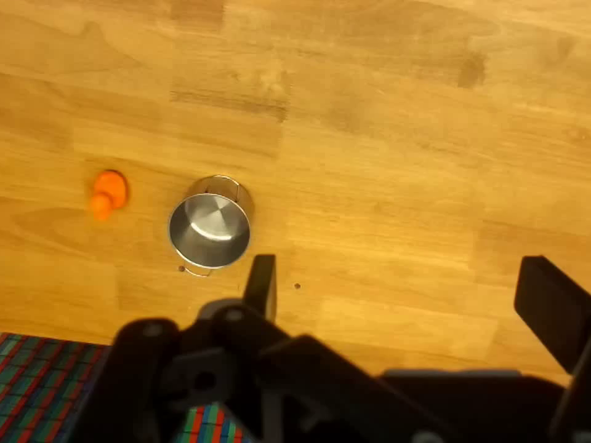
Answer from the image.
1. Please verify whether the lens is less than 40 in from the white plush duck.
No white plush duck in view
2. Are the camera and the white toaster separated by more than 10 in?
Not found
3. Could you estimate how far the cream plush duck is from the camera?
No cream plush duck in this image
